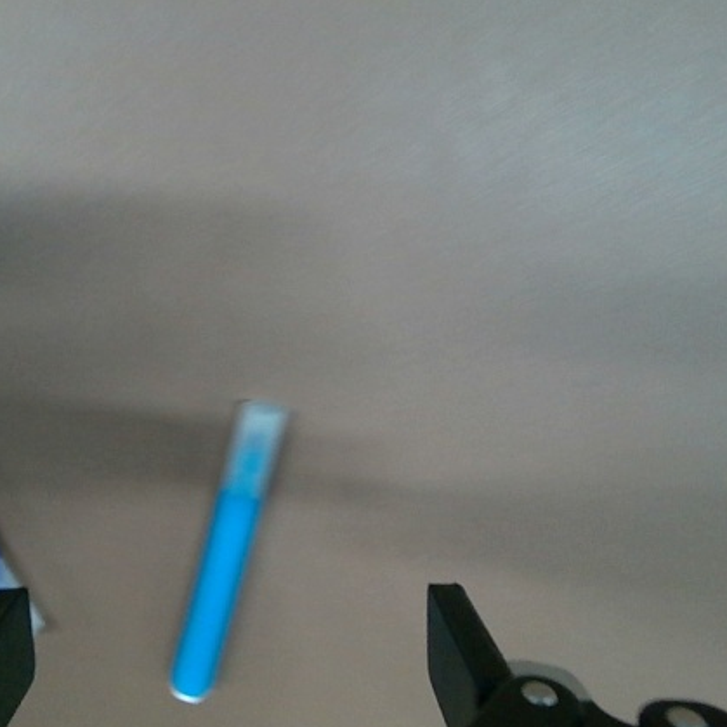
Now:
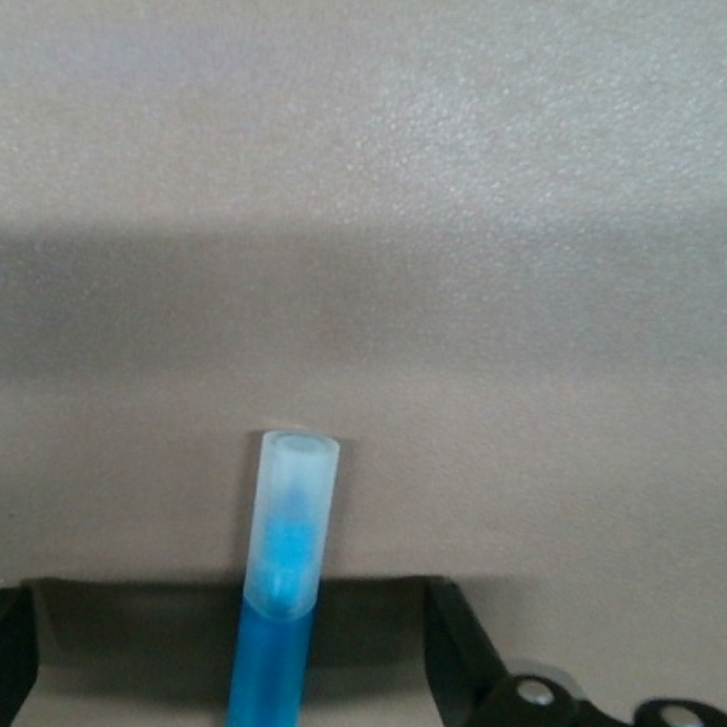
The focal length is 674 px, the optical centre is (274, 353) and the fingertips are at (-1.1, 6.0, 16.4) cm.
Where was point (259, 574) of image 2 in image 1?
[230, 475]
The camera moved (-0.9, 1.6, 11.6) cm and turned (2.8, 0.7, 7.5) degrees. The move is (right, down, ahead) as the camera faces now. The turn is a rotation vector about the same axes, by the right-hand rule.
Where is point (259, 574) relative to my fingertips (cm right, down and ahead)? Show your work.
Same point in image 1: (230, 475)
Lens distortion: small
Without the rotation = (230, 475) rotated by (-2.8, -0.7, -7.5) degrees = (240, 515)
Disparity in y = 515 − 574 = -59 px
Pixels from centre = 515 − 353 = 162 px
Depth = (focal length × move down − pixels from centre × move ahead) / disparity = (674 × 1.6 − 162 × 11.6) / (-59) = (1078.4 − 1879.2) / (-59) = -800.8 / (-59) = 13.6 cm
Right of the camera = (x − centre x) × depth / focal length = (259 − 274) × 13.6 / 674 = -0.3 cm
Down from the camera = (y − centre y) × depth / focal length = (574 − 353) × 13.6 / 674 = 4.5 cm
From the fingertips = (right, down, depth) − fingertips = (-0.3, 4.5, 13.6) − (-1.1, 6.0, 16.4) = (0.8, -1.5, -2.8) cm
Between the fingers? maybe
